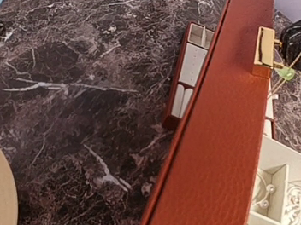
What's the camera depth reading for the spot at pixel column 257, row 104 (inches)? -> 4.1 inches
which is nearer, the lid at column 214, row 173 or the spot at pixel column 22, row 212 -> The lid at column 214, row 173
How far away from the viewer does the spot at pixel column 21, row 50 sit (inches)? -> 14.5 inches
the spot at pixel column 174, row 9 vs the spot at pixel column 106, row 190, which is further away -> The spot at pixel column 174, row 9
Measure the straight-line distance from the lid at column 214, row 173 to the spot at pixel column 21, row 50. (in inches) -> 14.1 inches
